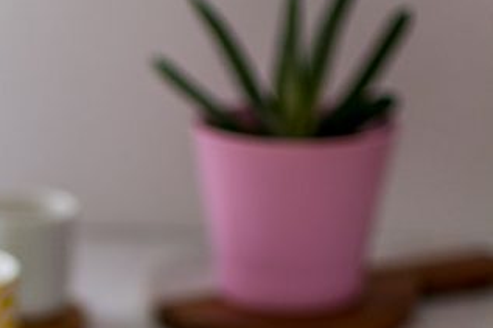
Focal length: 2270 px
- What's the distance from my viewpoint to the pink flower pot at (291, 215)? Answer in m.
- About 1.154 meters
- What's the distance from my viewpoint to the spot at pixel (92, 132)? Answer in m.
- About 1.302 meters
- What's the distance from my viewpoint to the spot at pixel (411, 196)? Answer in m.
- About 1.306 meters
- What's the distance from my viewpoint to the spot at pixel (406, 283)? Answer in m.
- About 1.223 meters
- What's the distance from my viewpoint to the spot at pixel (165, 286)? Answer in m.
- About 1.233 meters
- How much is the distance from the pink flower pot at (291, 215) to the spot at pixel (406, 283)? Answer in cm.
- About 10.1 centimeters
